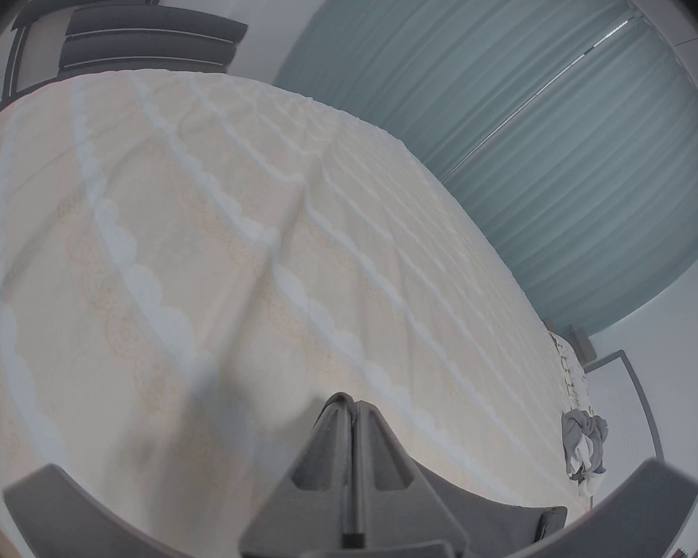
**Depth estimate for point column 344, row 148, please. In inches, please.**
around 14.5 inches

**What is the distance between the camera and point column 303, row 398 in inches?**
around 4.0 inches

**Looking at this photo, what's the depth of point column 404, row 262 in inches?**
around 9.9 inches

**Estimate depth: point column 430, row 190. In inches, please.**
around 26.3 inches

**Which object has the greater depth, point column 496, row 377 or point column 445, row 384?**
point column 496, row 377

